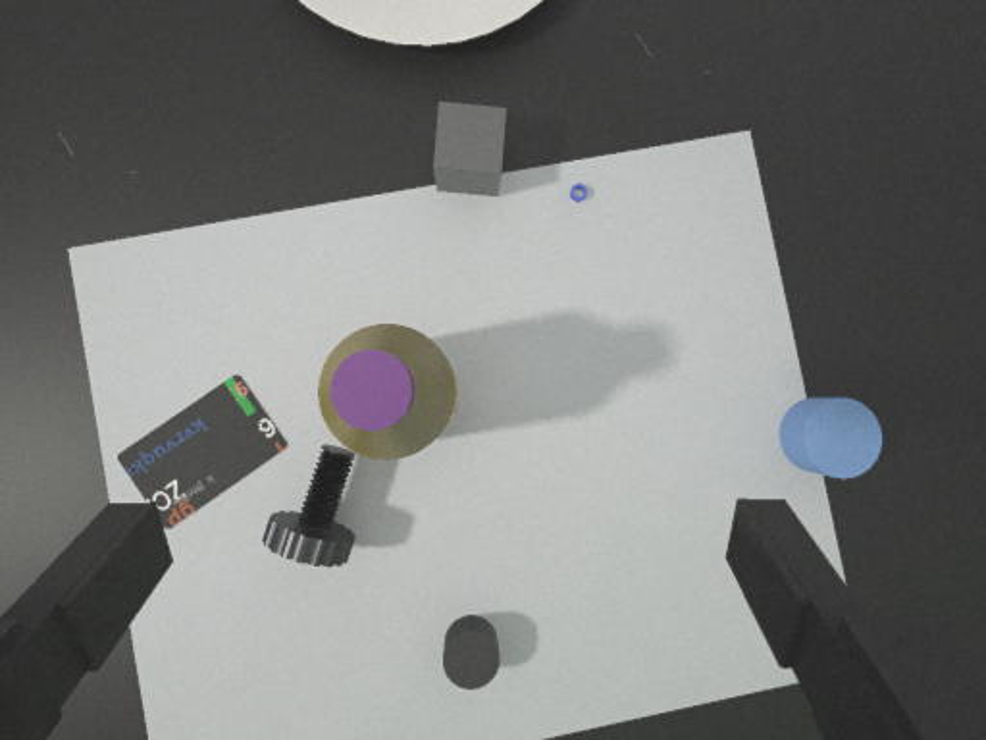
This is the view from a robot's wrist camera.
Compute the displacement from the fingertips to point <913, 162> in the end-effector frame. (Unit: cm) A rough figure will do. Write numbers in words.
right: twenty-eight centimetres; up: four centimetres; forward: thirty-two centimetres
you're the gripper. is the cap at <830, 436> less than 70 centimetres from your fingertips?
yes
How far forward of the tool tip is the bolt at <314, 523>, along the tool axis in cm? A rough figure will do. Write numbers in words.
seventeen centimetres
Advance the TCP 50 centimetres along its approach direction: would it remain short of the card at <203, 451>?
no
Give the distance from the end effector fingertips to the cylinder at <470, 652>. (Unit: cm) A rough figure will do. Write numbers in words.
twenty-five centimetres
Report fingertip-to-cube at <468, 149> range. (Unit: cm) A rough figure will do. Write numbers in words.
twenty-seven centimetres
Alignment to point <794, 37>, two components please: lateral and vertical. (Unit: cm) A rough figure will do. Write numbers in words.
right: twenty centimetres; up: eleven centimetres
